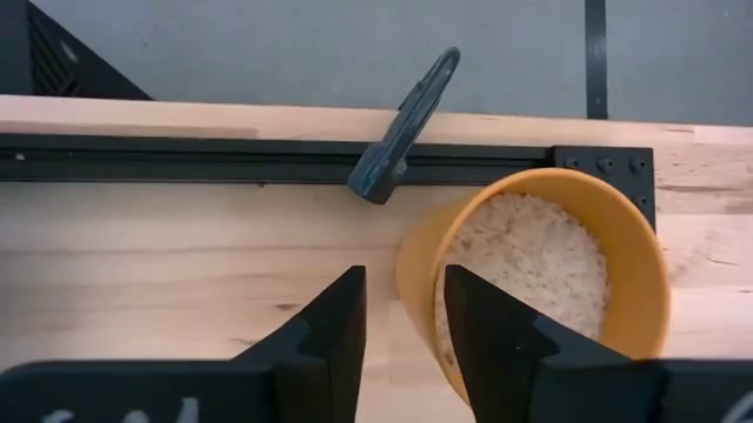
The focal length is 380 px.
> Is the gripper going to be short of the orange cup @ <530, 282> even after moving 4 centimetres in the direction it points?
no
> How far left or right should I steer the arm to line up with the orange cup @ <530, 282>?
right: 45 millimetres
